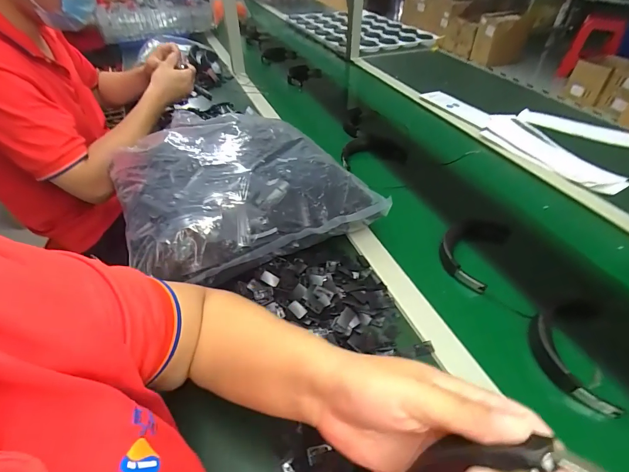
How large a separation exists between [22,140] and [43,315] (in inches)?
24.12

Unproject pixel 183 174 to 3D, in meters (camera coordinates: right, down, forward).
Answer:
(-0.180, -0.084, 0.470)

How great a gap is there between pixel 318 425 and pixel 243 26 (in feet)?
6.298

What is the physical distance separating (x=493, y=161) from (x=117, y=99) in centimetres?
101.1

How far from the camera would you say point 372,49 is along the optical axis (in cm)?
139.0

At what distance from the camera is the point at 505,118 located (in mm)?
888

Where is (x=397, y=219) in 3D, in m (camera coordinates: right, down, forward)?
(0.166, -0.032, 0.684)

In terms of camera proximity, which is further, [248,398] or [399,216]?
[399,216]

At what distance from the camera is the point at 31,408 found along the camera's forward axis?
0.167m

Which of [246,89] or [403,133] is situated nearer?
[403,133]

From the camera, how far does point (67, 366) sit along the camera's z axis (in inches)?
7.28

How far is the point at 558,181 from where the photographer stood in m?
0.707

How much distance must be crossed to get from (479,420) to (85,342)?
21.8 centimetres

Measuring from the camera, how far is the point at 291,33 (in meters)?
1.745

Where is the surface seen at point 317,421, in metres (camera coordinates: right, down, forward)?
(0.002, 0.126, 0.233)

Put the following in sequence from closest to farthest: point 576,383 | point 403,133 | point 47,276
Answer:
point 47,276 → point 576,383 → point 403,133

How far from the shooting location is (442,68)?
125.0 centimetres

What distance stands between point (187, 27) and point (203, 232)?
1558mm

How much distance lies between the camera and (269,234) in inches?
18.49

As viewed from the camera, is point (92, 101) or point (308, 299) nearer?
point (308, 299)

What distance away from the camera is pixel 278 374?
25.8cm

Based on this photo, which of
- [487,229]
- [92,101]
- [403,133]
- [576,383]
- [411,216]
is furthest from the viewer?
[92,101]

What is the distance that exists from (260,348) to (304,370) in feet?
0.169
